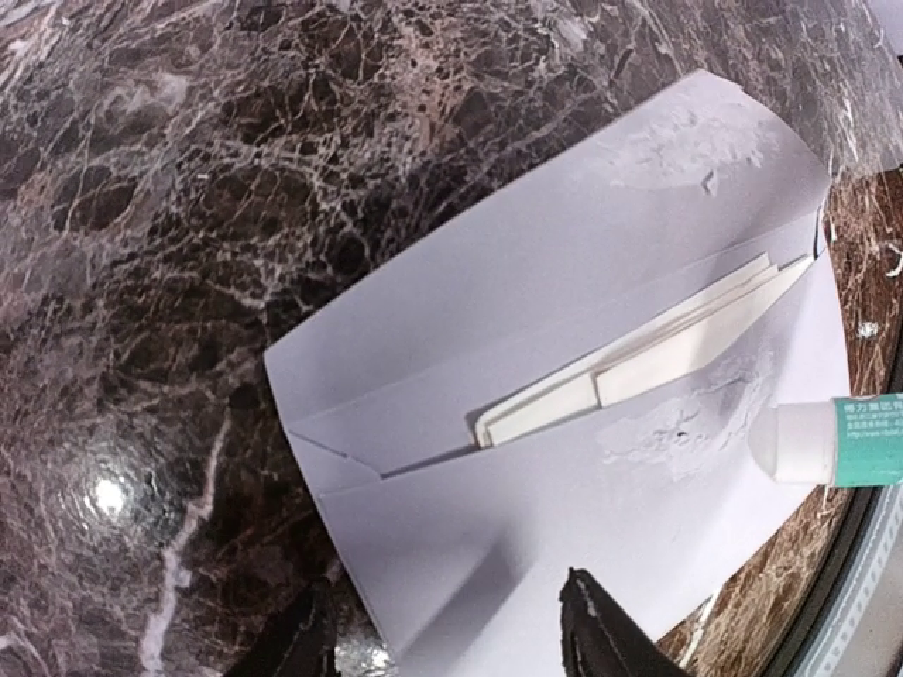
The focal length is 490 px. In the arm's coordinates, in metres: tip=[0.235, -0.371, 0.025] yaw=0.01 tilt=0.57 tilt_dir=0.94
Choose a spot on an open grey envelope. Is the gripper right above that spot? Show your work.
Open grey envelope: pixel (466, 536)
Spot straight below the gripper: (435, 578)
Gap right in the image ≈ 0.007 m
Gap up in the image ≈ 0.010 m
Image right, in the arm's axes = (cos(yaw), sin(yaw)) = (cos(0.01), sin(0.01)) = (1.000, 0.010)
Image up, in the arm's axes = (-sin(yaw), cos(yaw)) = (-0.010, 1.000)
Move = gap right × image right + gap up × image up = 0.007 × (1.000, 0.010) + 0.010 × (-0.010, 1.000) = (0.007, 0.010) m
Goal = tip + move = (0.235, -0.371) + (0.007, 0.010) = (0.242, -0.361) m
Distance to move = √(0.007² + 0.010²) = 0.012 m
Lined up (within 0.02 m)? 0.012 < 0.02, so yes
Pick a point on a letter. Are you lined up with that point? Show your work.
Letter: pixel (663, 354)
Spot straight below the gripper: (435, 578)
Gap right in the image ≈ 0.065 m
Gap up in the image ≈ 0.050 m
Image right, in the arm's axes = (cos(yaw), sin(yaw)) = (cos(0.01), sin(0.01)) = (1.000, 0.010)
Image up, in the arm's axes = (-sin(yaw), cos(yaw)) = (-0.010, 1.000)
Move = gap right × image right + gap up × image up = 0.065 × (1.000, 0.010) + 0.050 × (-0.010, 1.000) = (0.065, 0.051) m
Goal = tip + move = (0.235, -0.371) + (0.065, 0.051) = (0.300, -0.320) m
Distance to move = √(0.065² + 0.051²) = 0.083 m
Lined up (within 0.02 m)? 0.083 ≥ 0.02, so no
